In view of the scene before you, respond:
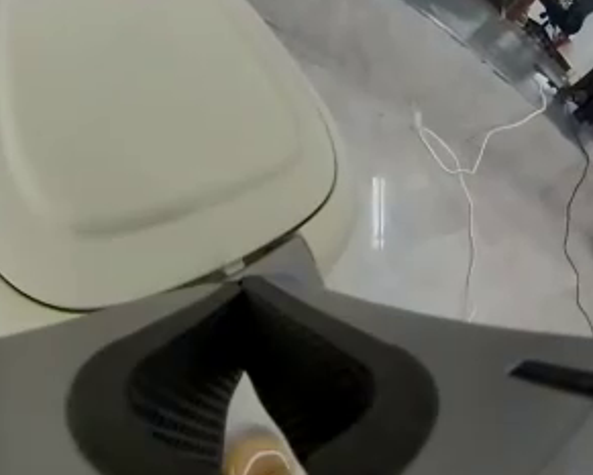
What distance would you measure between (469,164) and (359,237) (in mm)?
606

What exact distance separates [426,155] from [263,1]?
68.8 centimetres

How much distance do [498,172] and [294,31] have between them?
0.96 metres

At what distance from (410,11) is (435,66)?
0.20 meters

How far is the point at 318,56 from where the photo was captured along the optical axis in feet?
2.74

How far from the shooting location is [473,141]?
1071 millimetres

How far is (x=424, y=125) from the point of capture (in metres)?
0.97

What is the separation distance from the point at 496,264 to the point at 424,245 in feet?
1.10

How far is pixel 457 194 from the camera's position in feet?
3.14

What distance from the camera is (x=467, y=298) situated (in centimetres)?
86.0

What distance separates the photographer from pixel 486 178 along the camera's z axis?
1.07 m

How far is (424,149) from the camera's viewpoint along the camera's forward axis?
3.075 feet

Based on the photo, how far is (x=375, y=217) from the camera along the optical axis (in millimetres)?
764

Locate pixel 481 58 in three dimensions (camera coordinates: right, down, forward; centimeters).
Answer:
(60.1, -49.4, 79.9)

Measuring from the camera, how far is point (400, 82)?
897 millimetres

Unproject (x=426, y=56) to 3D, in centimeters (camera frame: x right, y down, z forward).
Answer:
(41.7, -50.6, 80.5)

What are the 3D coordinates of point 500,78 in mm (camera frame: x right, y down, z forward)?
(675, -443, 838)
